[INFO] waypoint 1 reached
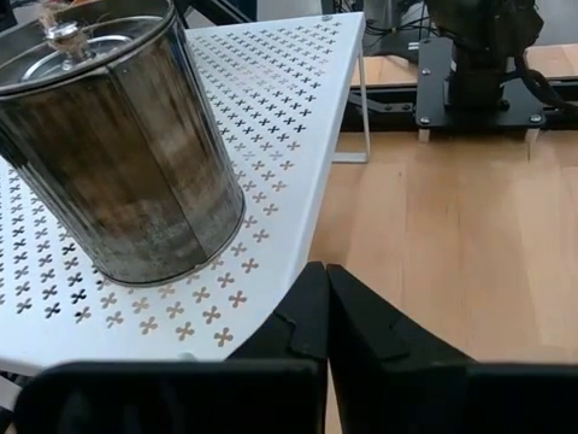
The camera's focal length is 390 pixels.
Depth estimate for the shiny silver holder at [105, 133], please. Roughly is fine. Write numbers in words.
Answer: twelve centimetres
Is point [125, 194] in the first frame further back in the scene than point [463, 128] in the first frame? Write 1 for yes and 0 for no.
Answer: 0
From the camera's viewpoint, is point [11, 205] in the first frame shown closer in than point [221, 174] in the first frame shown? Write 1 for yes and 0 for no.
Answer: 0
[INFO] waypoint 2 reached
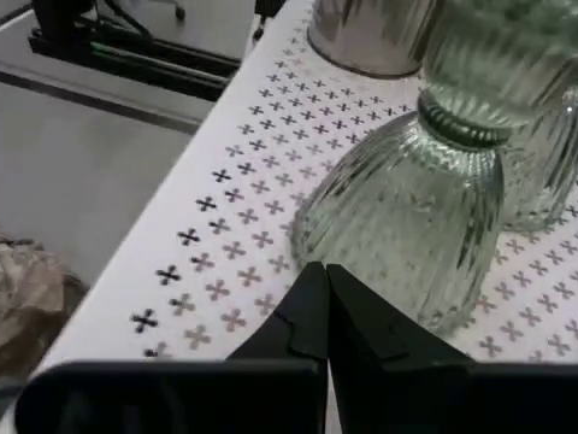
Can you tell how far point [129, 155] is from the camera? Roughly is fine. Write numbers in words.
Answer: one hundred fifty-five centimetres
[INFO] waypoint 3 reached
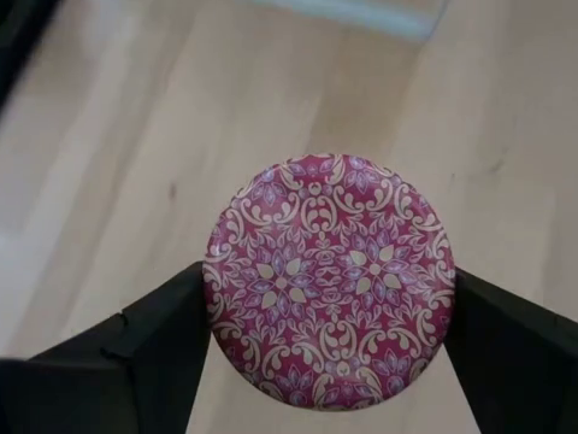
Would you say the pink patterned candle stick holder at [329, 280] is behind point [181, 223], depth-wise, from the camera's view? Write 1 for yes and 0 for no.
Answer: 0
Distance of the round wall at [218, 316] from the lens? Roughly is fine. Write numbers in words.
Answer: nine centimetres
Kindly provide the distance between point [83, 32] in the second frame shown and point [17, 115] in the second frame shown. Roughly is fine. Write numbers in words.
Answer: one hundred forty-nine centimetres
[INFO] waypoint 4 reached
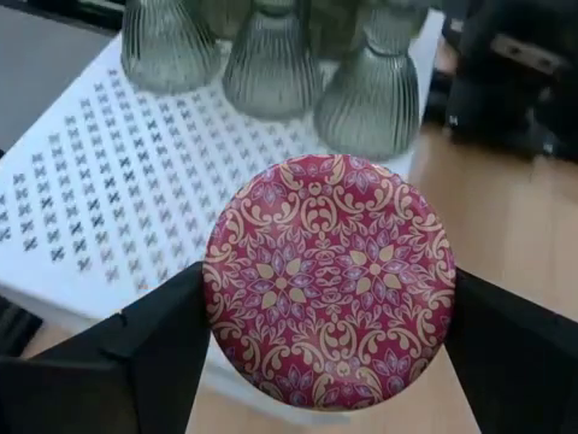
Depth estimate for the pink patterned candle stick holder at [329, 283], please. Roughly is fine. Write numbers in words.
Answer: nine centimetres
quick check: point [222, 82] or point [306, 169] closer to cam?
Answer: point [306, 169]
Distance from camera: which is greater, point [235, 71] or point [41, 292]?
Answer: point [235, 71]
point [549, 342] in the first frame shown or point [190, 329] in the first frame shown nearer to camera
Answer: point [190, 329] in the first frame shown
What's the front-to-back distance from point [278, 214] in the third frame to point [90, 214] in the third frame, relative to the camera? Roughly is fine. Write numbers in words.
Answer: twelve centimetres
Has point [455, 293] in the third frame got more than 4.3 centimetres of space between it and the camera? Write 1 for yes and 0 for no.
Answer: 1
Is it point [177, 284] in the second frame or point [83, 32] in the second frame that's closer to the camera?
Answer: point [177, 284] in the second frame
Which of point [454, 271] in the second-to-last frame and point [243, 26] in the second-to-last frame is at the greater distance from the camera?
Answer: point [243, 26] in the second-to-last frame
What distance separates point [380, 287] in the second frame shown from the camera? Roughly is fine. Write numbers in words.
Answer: twelve centimetres
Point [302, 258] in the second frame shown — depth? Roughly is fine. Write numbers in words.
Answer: thirteen centimetres
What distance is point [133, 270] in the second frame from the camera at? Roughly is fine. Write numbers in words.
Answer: twelve centimetres
